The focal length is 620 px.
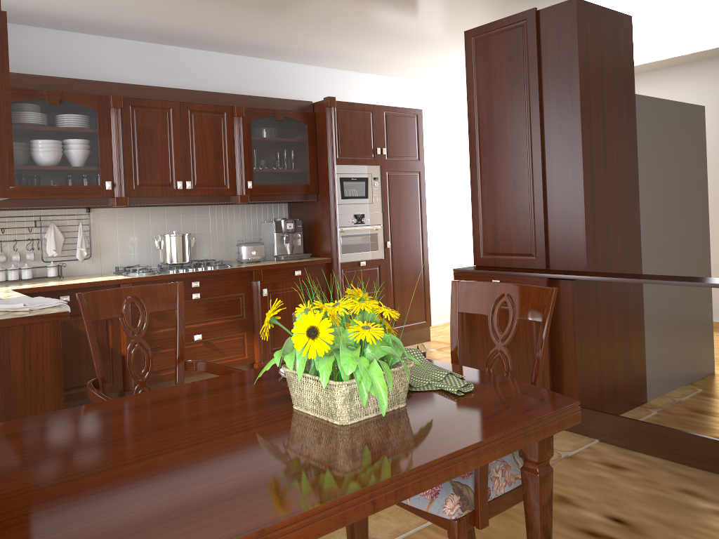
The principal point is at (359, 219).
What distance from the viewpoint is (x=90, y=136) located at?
3.78 m

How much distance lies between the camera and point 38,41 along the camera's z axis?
404 cm

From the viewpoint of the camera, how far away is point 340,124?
483cm

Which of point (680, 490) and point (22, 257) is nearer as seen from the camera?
point (680, 490)

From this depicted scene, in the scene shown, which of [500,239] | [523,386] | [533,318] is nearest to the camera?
[523,386]

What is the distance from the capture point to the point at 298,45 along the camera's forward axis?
15.5ft

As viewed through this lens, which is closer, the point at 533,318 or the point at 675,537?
the point at 533,318

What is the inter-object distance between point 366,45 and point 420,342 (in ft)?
8.25

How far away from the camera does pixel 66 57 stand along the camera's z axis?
4135 mm

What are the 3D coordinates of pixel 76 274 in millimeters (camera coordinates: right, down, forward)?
(-1889, 362, 4150)

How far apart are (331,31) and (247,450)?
378 centimetres

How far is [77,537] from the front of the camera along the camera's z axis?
0.77 metres

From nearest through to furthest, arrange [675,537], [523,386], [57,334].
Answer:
[523,386] < [675,537] < [57,334]

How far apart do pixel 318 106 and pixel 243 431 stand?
3.88 meters

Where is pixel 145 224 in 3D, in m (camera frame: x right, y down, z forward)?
(-1.53, 0.03, 4.45)

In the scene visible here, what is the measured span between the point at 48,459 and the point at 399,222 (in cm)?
428

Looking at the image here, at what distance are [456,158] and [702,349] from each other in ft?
10.3

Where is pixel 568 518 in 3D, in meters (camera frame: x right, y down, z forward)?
(0.77, 1.09, 2.28)

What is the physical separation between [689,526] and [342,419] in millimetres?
1744

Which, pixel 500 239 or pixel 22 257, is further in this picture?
pixel 22 257

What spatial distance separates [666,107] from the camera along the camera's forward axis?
3.74m

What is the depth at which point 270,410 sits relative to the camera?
1236 mm

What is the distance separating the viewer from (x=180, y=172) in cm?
413
